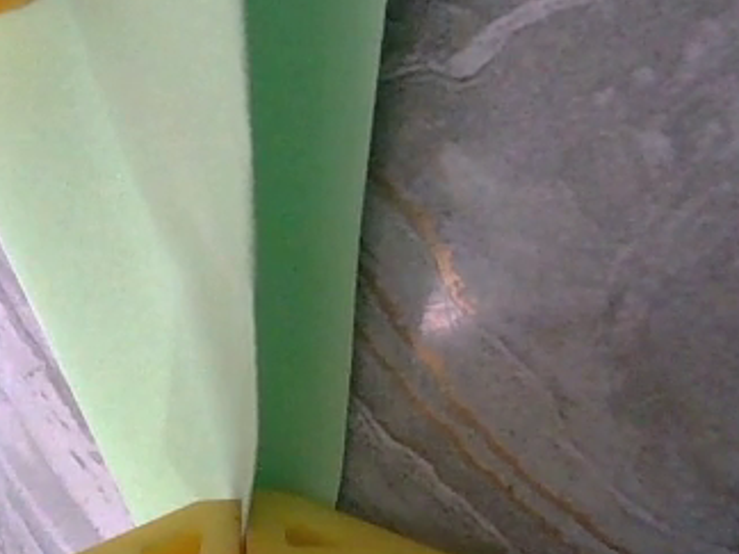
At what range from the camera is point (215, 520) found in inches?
3.29

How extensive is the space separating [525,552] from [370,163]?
35 millimetres

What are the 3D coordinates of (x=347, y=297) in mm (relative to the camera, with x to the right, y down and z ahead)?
(-2, 2, 80)

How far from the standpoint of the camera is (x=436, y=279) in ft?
0.254

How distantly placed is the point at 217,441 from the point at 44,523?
0.046 meters

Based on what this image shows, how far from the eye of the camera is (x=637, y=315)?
6.9 cm

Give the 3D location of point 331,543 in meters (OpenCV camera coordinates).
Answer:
(-0.004, 0.023, 0.081)

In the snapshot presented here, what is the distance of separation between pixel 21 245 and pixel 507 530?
0.222ft

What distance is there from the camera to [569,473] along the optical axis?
0.075m

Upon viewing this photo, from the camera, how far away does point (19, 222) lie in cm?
10.8

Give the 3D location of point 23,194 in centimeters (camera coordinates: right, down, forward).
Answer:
(-4.3, -1.0, 10.6)

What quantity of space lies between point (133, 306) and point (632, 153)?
0.056 meters

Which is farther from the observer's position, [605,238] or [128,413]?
[128,413]

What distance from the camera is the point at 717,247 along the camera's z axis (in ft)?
0.212

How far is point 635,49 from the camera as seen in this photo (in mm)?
64

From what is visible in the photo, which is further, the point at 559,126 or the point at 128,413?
the point at 128,413

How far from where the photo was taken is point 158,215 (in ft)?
0.295

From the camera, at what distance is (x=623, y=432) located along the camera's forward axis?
72 millimetres

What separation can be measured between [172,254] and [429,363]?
29 mm
